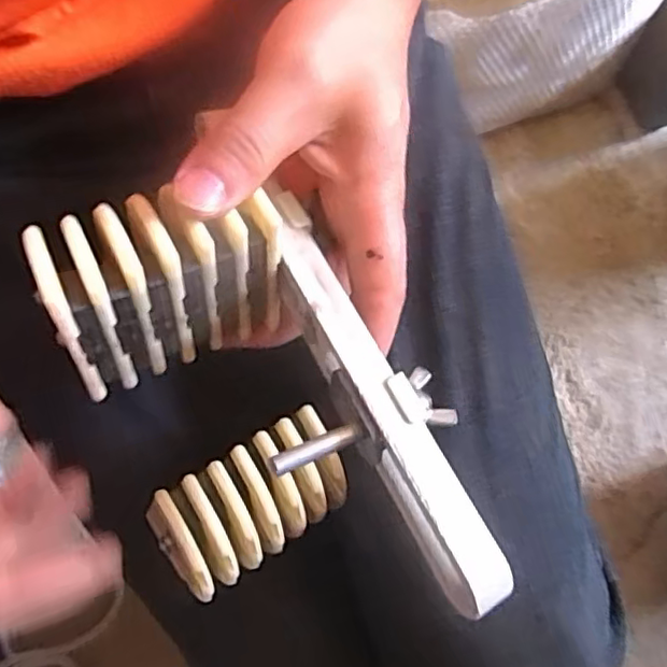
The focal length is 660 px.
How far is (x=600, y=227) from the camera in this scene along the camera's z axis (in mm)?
999

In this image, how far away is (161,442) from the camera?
1.119ft

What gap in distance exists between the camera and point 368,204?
0.239 metres

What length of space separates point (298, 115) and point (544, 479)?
0.182 meters

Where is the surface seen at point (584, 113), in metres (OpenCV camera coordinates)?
(0.414, -0.363, 1.064)

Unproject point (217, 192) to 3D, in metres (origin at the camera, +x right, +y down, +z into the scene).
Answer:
(-0.037, -0.046, 0.213)

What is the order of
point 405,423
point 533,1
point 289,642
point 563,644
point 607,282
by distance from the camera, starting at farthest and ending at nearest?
point 607,282 → point 533,1 → point 289,642 → point 563,644 → point 405,423

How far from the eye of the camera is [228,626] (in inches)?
13.66

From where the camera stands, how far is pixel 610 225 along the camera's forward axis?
99.1 cm

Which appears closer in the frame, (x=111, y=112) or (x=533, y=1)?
(x=111, y=112)

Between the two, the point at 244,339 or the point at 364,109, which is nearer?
the point at 364,109

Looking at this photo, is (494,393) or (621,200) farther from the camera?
(621,200)

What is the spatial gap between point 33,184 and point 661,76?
0.909 meters

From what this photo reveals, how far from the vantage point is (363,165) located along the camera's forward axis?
0.237 m

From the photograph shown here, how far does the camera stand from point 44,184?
35.0 cm

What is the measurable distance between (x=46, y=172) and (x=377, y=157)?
203 mm

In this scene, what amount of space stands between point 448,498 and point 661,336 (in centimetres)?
87.3

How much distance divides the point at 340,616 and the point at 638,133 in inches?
38.52

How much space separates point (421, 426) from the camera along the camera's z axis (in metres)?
0.215

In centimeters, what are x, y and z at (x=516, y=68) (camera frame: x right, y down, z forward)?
(24.8, -35.8, 87.3)

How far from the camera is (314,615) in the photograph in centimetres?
34.2

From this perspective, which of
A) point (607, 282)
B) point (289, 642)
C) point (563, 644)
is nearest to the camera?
point (563, 644)

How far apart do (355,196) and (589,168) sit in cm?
90.7
